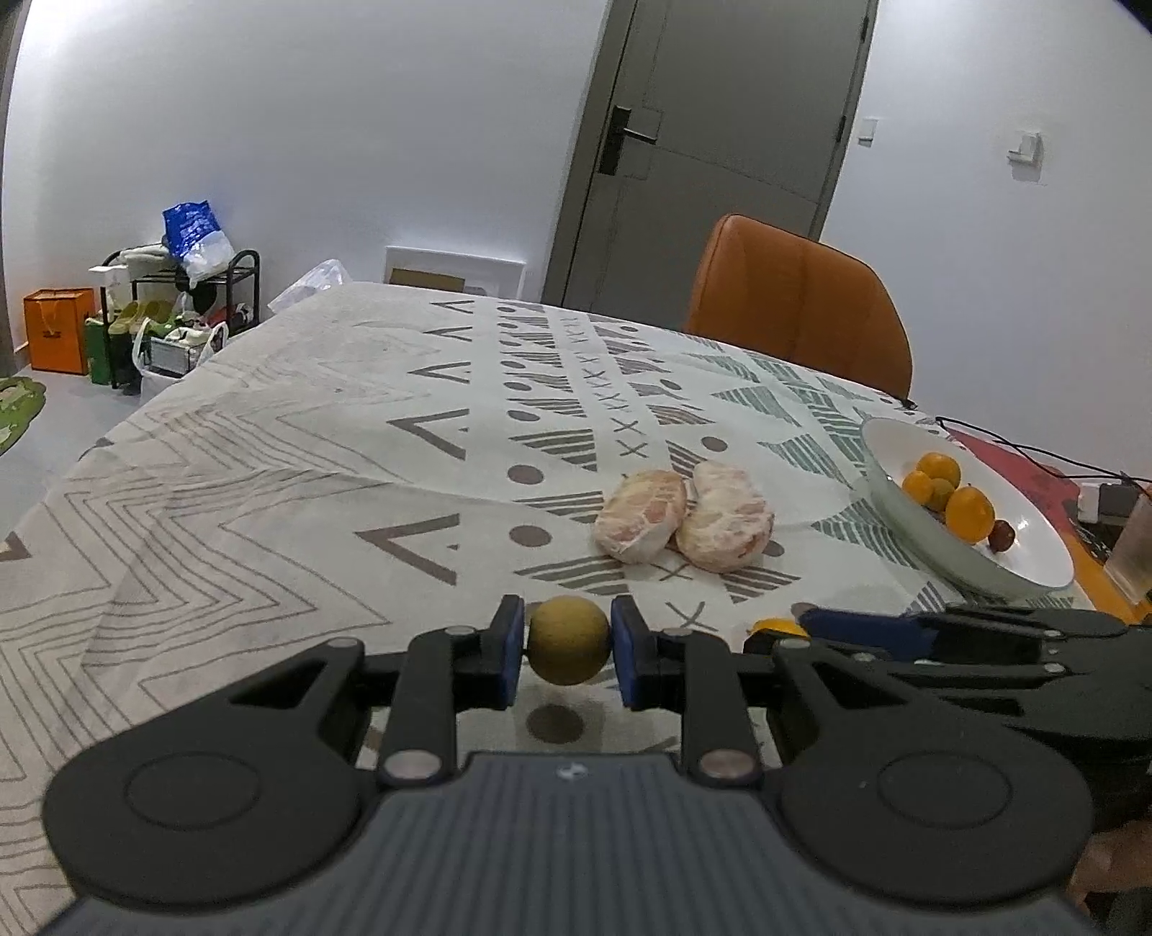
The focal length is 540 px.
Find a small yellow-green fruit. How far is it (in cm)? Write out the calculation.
Pixel: (568, 639)
Edge pixels: (569, 595), (569, 685)
Apparent size = 685 - 595 = 90 px
Real size ≈ 2.3 cm
Depth = focal length × real size / apparent size = 540 × 2.3 / 90 = 13.8 cm
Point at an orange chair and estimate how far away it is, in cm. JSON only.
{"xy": [798, 304], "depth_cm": 82.9}
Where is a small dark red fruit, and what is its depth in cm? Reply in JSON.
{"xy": [1001, 534], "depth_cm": 30.6}
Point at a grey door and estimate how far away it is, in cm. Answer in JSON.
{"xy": [719, 145], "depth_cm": 143.6}
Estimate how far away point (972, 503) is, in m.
0.299
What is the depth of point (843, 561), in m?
0.266
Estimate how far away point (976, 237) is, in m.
0.906
